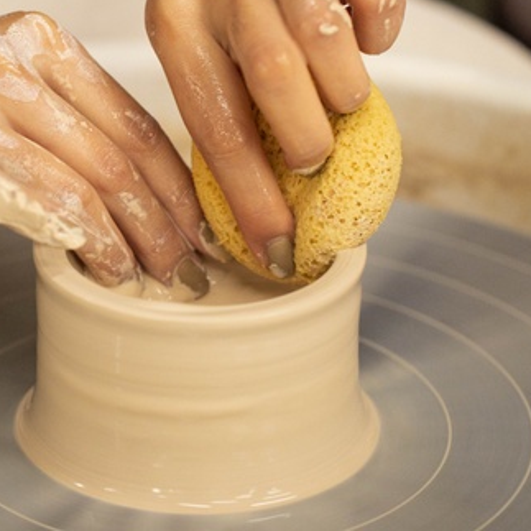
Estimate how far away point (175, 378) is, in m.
0.602
